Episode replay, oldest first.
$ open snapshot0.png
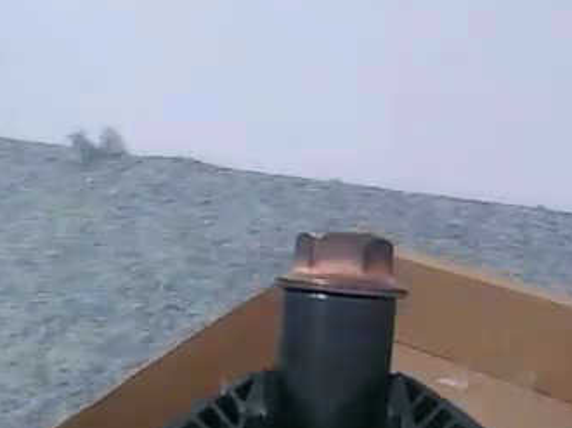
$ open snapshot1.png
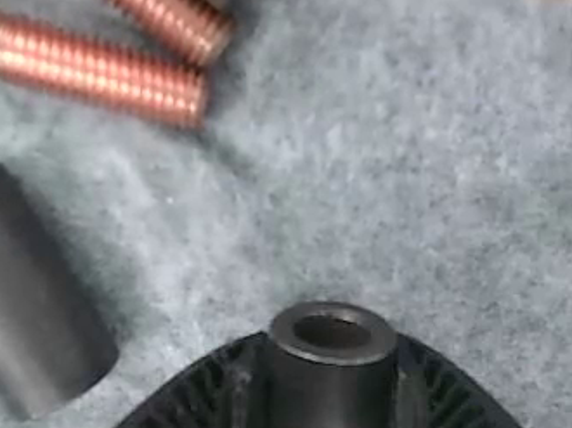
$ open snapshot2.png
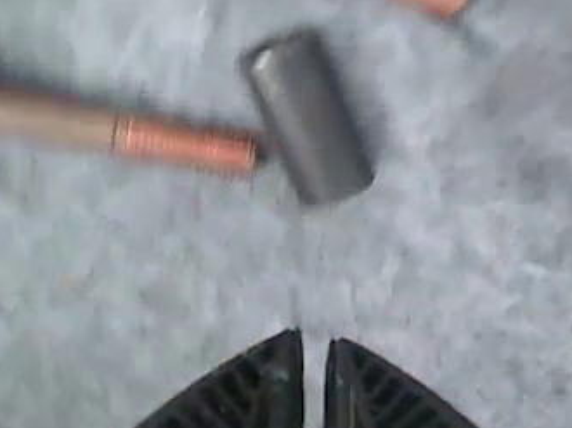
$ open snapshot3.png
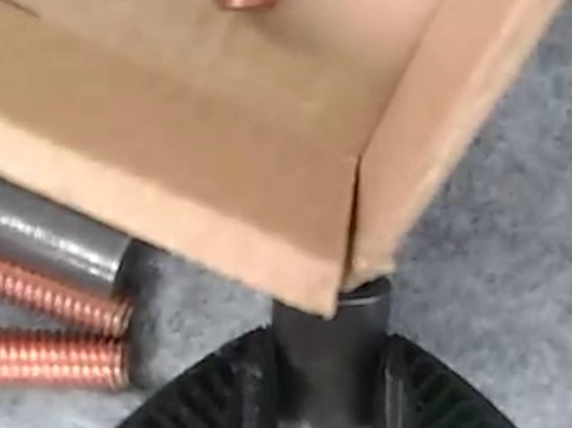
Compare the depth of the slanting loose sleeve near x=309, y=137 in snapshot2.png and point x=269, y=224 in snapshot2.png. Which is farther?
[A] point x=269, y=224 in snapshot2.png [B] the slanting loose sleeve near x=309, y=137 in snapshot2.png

A

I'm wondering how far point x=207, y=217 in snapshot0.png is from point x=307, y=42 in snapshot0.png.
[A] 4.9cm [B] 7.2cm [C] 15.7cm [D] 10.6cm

D

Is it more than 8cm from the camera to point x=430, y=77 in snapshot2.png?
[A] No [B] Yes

B

